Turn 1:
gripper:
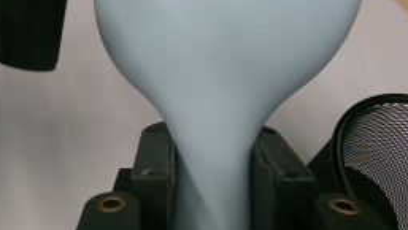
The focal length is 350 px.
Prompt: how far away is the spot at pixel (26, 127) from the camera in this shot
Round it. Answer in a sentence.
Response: The spot at pixel (26, 127) is at a depth of 11 inches.

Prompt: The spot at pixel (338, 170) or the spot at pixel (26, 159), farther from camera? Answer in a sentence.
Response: Of the spot at pixel (338, 170) and the spot at pixel (26, 159), the one sitting further away is the spot at pixel (26, 159).

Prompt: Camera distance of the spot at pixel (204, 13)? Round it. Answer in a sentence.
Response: Looking through the camera, the spot at pixel (204, 13) is about 3 inches away.

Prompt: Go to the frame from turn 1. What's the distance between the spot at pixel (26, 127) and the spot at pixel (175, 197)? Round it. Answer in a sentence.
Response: As the crow flies, the spot at pixel (26, 127) to the spot at pixel (175, 197) is 9 inches.

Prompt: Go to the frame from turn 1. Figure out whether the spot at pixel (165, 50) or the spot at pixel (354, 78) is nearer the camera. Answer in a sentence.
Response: For the spot at pixel (354, 78) versus the spot at pixel (165, 50), closer to the camera is the spot at pixel (165, 50).

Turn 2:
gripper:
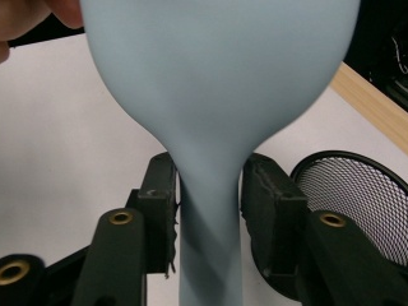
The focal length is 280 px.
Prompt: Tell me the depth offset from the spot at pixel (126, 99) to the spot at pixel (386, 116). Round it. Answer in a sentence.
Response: The front-to-back separation from the spot at pixel (126, 99) back to the spot at pixel (386, 116) is 13 inches.

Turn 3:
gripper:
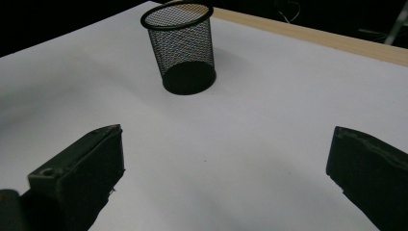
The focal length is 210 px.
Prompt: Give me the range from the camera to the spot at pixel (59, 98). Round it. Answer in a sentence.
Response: From where the picture was taken, the spot at pixel (59, 98) is about 13 inches away.

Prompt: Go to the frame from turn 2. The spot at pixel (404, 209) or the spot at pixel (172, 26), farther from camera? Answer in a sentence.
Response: For the spot at pixel (404, 209) versus the spot at pixel (172, 26), the deeper object is the spot at pixel (404, 209).

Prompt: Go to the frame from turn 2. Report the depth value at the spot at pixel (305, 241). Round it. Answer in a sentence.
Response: The camera sees the spot at pixel (305, 241) at a depth of 3 inches.

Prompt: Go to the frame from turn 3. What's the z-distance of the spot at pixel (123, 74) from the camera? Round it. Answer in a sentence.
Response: Relative to the camera, the spot at pixel (123, 74) sits at a depth of 14 inches.

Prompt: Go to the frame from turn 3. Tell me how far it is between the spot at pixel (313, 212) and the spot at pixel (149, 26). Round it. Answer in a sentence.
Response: The distance from the spot at pixel (313, 212) to the spot at pixel (149, 26) is 10 inches.

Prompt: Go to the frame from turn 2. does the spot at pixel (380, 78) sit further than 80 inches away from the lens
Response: no

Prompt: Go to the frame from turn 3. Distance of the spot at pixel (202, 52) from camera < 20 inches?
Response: yes

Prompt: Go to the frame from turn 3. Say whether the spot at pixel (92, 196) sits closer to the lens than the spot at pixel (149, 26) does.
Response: yes

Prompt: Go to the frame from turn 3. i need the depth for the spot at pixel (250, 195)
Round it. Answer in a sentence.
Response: The spot at pixel (250, 195) appears at a camera distance of 7 inches.

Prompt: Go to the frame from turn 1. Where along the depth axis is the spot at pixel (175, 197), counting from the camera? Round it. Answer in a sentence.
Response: The spot at pixel (175, 197) lies at roughly 4 inches from the camera.

